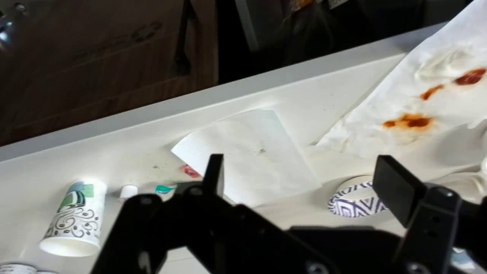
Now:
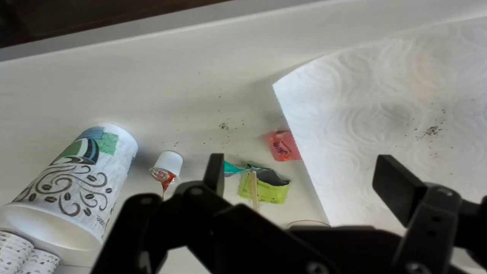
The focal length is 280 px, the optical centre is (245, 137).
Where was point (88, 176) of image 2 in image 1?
[83, 213]
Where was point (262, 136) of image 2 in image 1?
[179, 168]
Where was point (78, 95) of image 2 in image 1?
[63, 167]
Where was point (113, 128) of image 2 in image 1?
[88, 180]
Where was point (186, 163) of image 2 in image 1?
[140, 190]
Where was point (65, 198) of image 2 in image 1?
[74, 228]
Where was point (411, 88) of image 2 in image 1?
[241, 136]
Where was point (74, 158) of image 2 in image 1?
[72, 205]
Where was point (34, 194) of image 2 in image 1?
[56, 230]
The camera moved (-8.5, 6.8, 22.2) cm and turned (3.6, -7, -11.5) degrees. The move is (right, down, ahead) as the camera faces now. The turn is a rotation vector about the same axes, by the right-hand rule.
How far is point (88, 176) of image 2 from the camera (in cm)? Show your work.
Match in image 1: (83, 213)
Lens distortion: small
Corrected for the turn = (83, 213) rotated by (-3.6, 7, 11.5) degrees = (111, 198)
Shift in x = 111 - 88 = 23 px
Pixels from centre = 111 - 245 = -134 px
Depth = (focal length × move right - pixels from centre × move ahead) / shift = (280 × (-8.5) - (-134) × 22.2) / 23 = (-2380 - (-2974.8)) / 23 = 594.8 / 23 = 25.9 cm
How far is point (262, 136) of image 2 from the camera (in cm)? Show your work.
Match in image 1: (179, 168)
Lens distortion: small
Corrected for the turn = (179, 168) rotated by (-3.6, 7, 11.5) degrees = (207, 175)
Shift in x = 207 - 262 = -55 px
Pixels from centre = 207 - 245 = -38 px
Depth = (focal length × move right - pixels from centre × move ahead) / shift = (280 × (-8.5) - (-38) × 22.2) / (-55) = (-2380 - (-843.6)) / (-55) = -1536.4 / (-55) = 27.9 cm
